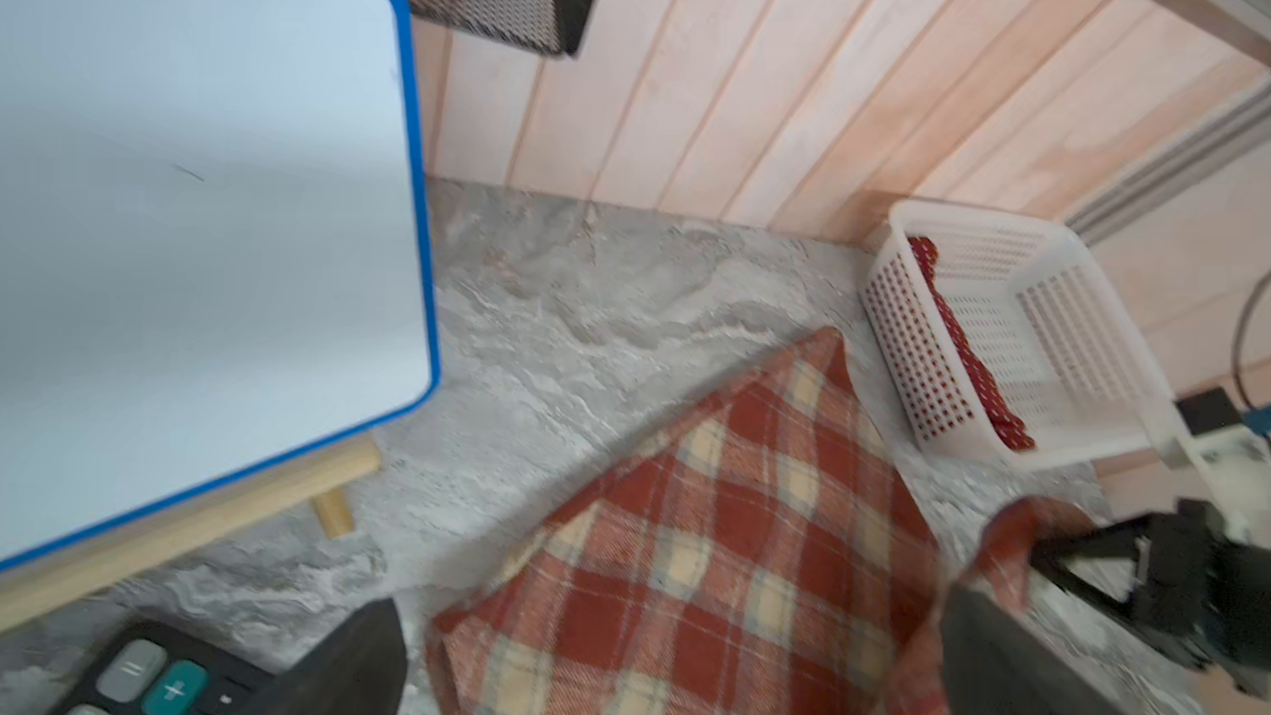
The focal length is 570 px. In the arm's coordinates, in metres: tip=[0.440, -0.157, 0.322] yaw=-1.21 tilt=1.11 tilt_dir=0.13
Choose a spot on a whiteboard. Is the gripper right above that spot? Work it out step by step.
Whiteboard: pixel (137, 173)
Going straight down, the gripper lands at: (452, 682)
Offset right in the picture ≈ -0.144 m
Offset up in the picture ≈ 0.120 m
Picture right, in the arm's axes = (cos(yaw), sin(yaw)) = (cos(-1.21), sin(-1.21)) = (0.353, -0.936)
Picture up, in the arm's axes = (-sin(yaw), cos(yaw)) = (0.936, 0.353)
Move = offset right × picture right + offset up × picture up = -0.144 × (0.353, -0.936) + 0.120 × (0.936, 0.353) = (0.061, 0.177) m
New position = tip + move = (0.440, -0.157) + (0.061, 0.177) = (0.501, 0.020) m
Length of the move = √(0.061² + 0.177²) = 0.187 m
Lined up (within 0.02 m)? 0.187 ≥ 0.02, so no
